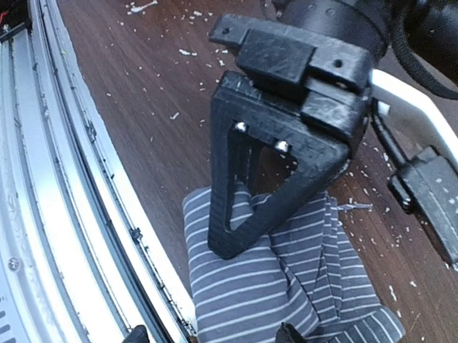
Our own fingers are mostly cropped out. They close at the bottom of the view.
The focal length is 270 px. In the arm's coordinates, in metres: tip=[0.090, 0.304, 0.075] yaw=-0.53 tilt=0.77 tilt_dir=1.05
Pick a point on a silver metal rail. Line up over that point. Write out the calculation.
Silver metal rail: at (52, 242)
Going straight down, the gripper lands at: (214, 328)
Error right in the image ≈ -0.115 m
Error up in the image ≈ 0.048 m
Image right, in the arm's axes = (cos(yaw), sin(yaw)) = (cos(-0.53), sin(-0.53)) = (0.863, -0.506)
Image up, in the arm's axes = (-sin(yaw), cos(yaw)) = (0.506, 0.863)
Move = error right × image right + error up × image up = -0.115 × (0.863, -0.506) + 0.048 × (0.506, 0.863) = (-0.075, 0.100) m
Goal = tip + move = (0.090, 0.304) + (-0.075, 0.100) = (0.015, 0.404) m
Length of the move = √((-0.075)² + 0.100²) = 0.125 m
Lined up before the move (within 0.02 m)? 0.125 ≥ 0.02, so no
